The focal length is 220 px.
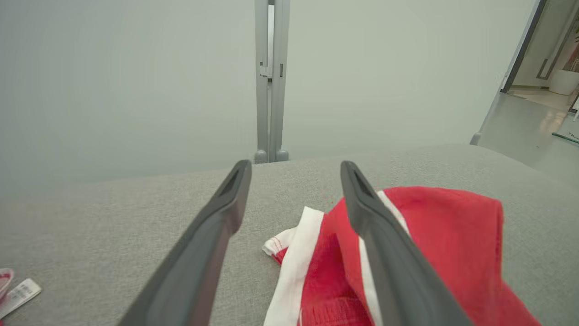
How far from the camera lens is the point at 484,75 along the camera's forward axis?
80.2cm

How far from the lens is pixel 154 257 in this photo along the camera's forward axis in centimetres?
21.8

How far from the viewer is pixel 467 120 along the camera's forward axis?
2.946 ft

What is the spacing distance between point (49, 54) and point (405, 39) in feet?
2.915

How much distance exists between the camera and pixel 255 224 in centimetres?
26.3

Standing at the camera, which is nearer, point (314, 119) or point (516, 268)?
point (516, 268)

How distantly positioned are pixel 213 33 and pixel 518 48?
1.068 meters

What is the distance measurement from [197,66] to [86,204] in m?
0.384

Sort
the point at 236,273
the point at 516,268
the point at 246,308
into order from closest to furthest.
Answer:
the point at 246,308 < the point at 236,273 < the point at 516,268

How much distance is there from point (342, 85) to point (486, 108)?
2.301ft

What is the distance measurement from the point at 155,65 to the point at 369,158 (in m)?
0.523

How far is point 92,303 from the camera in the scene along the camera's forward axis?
0.584 feet

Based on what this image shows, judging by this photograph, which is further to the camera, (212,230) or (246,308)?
(246,308)

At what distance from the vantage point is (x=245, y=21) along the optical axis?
0.512m

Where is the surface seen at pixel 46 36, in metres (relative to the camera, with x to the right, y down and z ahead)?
(-0.499, -0.258, 0.416)

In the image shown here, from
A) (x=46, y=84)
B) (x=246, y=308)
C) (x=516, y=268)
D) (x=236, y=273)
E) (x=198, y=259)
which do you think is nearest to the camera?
(x=198, y=259)

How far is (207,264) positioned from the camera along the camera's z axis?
6.3cm

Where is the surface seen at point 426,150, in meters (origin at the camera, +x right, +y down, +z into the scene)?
(0.305, -0.029, 0.490)

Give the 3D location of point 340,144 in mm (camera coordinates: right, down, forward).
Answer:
(177, -65, 764)

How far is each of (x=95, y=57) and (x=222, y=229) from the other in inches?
24.07

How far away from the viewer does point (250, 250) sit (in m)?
0.232

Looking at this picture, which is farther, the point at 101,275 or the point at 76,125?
the point at 76,125

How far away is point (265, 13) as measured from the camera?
1.692ft
